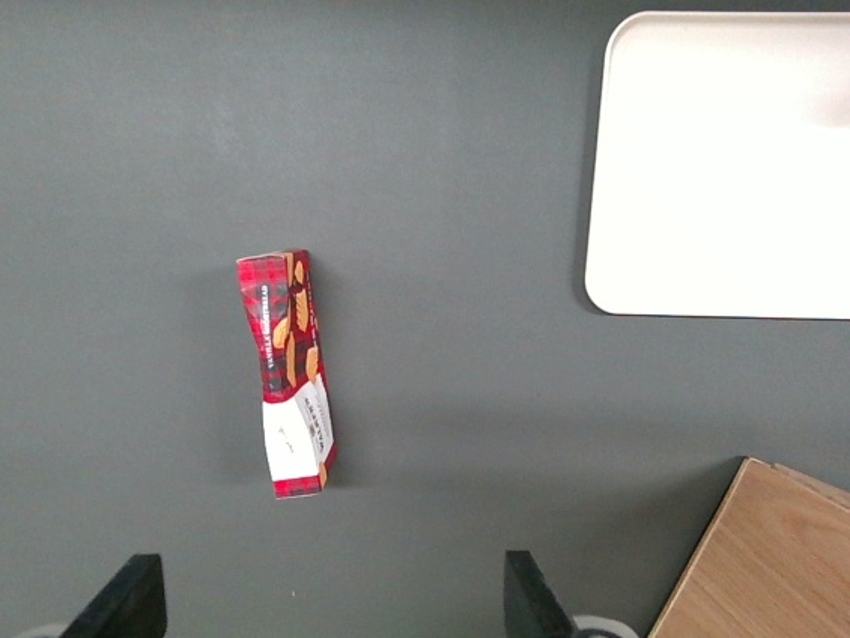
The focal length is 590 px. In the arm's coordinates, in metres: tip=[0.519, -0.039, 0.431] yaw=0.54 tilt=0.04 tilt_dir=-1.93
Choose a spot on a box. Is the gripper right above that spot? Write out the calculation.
Box: pixel (273, 279)
Going straight down, the gripper lands at: (372, 338)
Gap right in the picture ≈ -0.078 m
Gap up in the picture ≈ 0.064 m
Picture right, in the arm's axes = (cos(yaw), sin(yaw)) = (cos(0.54), sin(0.54)) = (0.858, 0.514)
Picture up, in the arm's axes = (-sin(yaw), cos(yaw)) = (-0.514, 0.858)
Move = gap right * picture right + gap up * picture up = -0.078 * (0.858, 0.514) + 0.064 * (-0.514, 0.858) = (-0.100, 0.015) m
Target = tip + move = (0.519, -0.039) + (-0.100, 0.015) = (0.419, -0.024) m
Length of the move = sqrt((-0.100)^2 + 0.015^2) = 0.101 m
Lined up (within 0.02 m)? 0.101 >= 0.02, so no
